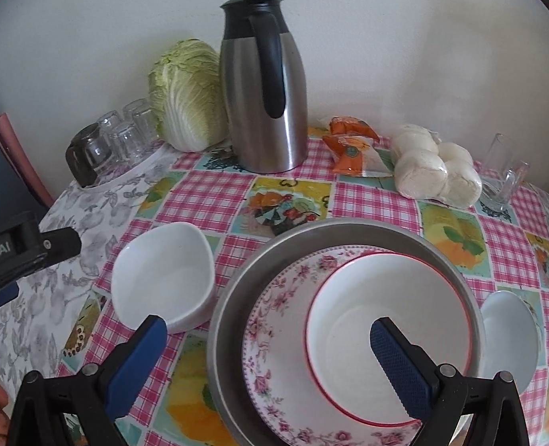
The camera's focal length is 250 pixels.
### From the camera's point of view, is the white squarish bowl @ (164,275) or the large metal basin @ (346,236) farther away?
The white squarish bowl

### What distance separates the cabbage @ (186,96) from the camera? A rough figure will do.
Around 33 cm

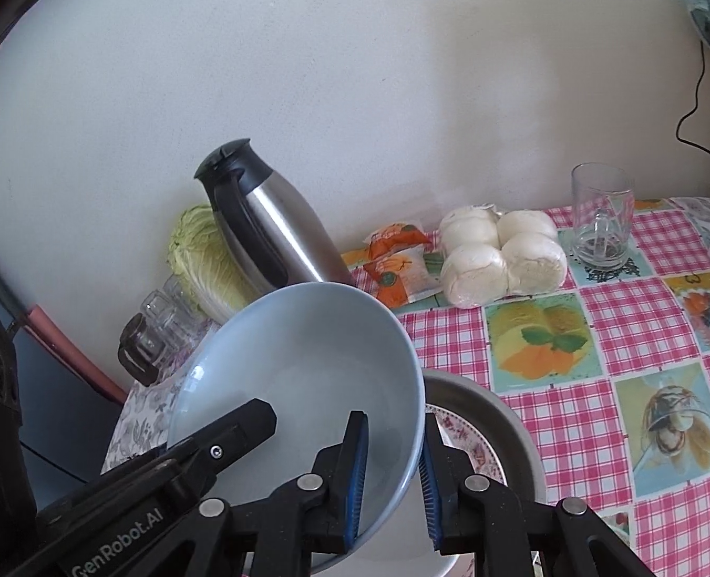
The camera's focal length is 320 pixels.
### From the camera's point of view, is the spot at pixel (426,281) or the spot at pixel (410,388) farther away?
The spot at pixel (426,281)

### What distance separates the spot at pixel (314,367) from the camera? A rough figure will do.
Around 15 cm

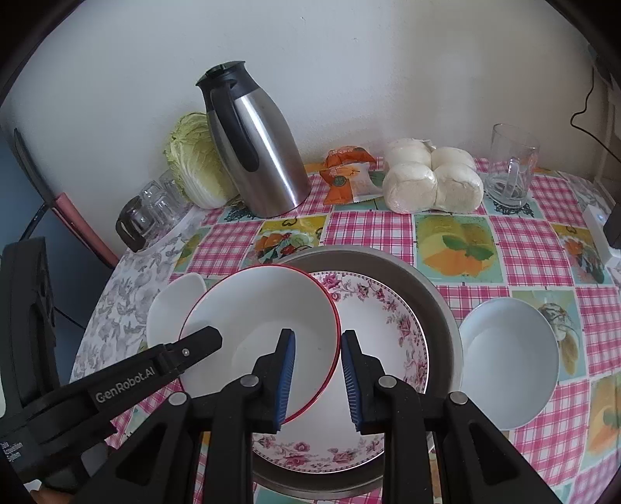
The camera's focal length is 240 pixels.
### From the camera's point of view, is the dull metal pan @ (439,306) or the spot at pixel (385,285) farther away?
The spot at pixel (385,285)

### What distance separates the spot at pixel (209,320) from the camera? A rough figure will do.
Around 15 cm

